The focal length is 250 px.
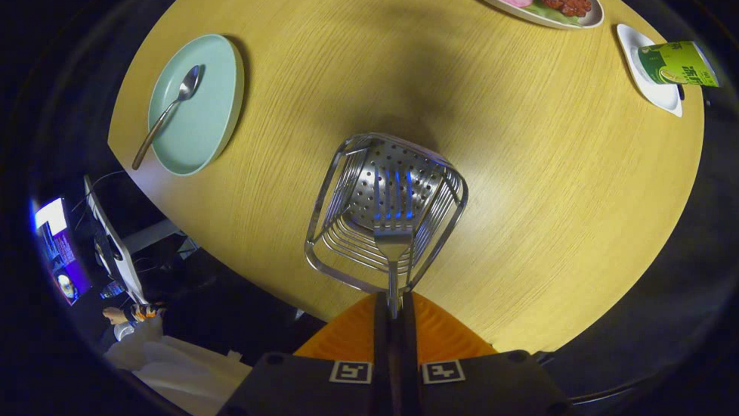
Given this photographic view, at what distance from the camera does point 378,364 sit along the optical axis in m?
0.070

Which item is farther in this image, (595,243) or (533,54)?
(595,243)

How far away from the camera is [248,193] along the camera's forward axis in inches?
10.56

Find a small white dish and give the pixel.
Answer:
(660, 95)

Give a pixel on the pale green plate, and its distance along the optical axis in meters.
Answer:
(214, 114), 0.232 meters

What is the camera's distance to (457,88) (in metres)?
0.183

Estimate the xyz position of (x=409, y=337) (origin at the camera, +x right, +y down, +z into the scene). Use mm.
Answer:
(15, 62, 89)

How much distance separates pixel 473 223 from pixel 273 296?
33.0 cm

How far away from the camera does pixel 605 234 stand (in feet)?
0.628

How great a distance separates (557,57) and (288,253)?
389mm

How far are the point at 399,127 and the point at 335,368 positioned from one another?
205 millimetres

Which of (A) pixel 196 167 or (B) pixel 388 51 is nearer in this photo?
(B) pixel 388 51

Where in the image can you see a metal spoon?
(168, 110)

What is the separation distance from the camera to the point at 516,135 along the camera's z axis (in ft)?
0.605

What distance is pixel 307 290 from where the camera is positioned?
309mm

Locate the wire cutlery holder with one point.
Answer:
(385, 209)

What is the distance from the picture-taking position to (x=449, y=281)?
10.12 inches

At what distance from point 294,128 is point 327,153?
0.046m

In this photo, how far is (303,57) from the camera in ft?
0.654

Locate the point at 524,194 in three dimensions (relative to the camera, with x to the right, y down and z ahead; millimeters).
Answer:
(147, -14, 202)
